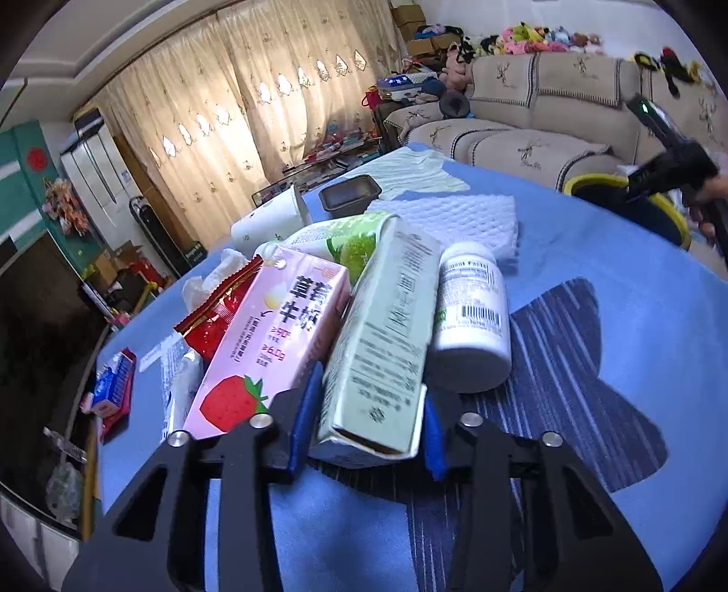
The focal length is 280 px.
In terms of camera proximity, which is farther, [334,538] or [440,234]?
[440,234]

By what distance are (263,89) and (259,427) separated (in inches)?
113.20

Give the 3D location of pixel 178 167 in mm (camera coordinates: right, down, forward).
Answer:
(-1750, -1265, 2019)

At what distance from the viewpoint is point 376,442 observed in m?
0.081

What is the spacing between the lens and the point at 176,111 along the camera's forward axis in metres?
1.704

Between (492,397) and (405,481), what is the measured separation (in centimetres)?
6.4

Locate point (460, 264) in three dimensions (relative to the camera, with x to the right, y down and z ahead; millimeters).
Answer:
(54, -20, 147)

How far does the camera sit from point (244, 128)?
2113mm

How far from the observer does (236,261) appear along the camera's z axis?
203 mm

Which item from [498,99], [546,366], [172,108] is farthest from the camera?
[172,108]

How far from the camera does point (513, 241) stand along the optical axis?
19.4cm

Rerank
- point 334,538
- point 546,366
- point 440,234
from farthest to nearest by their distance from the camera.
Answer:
point 440,234
point 546,366
point 334,538

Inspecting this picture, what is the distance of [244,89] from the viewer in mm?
1878

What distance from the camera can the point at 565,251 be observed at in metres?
0.189

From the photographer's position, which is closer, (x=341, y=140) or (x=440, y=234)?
(x=440, y=234)

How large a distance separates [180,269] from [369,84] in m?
2.502

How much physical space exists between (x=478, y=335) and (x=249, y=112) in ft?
9.345

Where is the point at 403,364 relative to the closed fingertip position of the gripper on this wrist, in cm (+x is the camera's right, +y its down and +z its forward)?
(1.5, -1.1, -3.1)

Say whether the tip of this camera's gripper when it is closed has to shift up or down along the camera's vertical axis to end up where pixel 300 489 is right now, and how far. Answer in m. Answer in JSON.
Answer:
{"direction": "down", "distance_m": 0.072}

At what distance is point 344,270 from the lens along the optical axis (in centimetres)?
15.8

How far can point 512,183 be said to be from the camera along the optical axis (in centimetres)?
29.4

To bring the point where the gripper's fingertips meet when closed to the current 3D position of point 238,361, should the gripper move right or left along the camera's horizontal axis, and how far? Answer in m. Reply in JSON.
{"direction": "left", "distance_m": 0.065}

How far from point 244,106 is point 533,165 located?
245.6 centimetres

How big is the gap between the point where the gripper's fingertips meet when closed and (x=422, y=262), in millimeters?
61

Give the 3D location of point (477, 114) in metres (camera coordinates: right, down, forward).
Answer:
(0.866, -1.389, 1.633)

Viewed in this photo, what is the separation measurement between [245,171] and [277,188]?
409 mm

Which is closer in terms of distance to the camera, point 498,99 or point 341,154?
point 498,99
